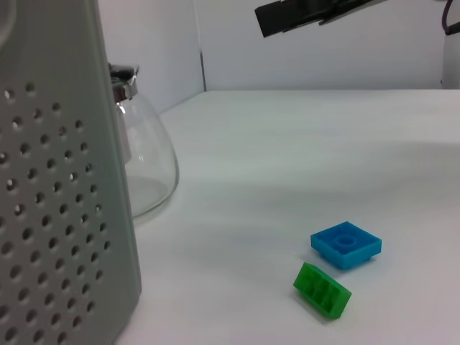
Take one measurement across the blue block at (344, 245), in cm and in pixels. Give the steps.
Physical size ≈ 3.5 cm
Edge pixels: (322, 254), (372, 235)
Size in pixels = √((372 − 322)² + (254 − 235)²) = 53 px
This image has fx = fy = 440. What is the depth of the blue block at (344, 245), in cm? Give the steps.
Depth = focal length × physical size / size in pixels = 440 × 3.5 / 53 = 29.1 cm
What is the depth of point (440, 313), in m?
0.23
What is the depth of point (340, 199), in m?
0.36
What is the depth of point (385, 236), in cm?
30.7
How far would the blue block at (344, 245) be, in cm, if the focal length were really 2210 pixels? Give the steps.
Depth = focal length × physical size / size in pixels = 2210 × 3.5 / 53 = 145.9 cm
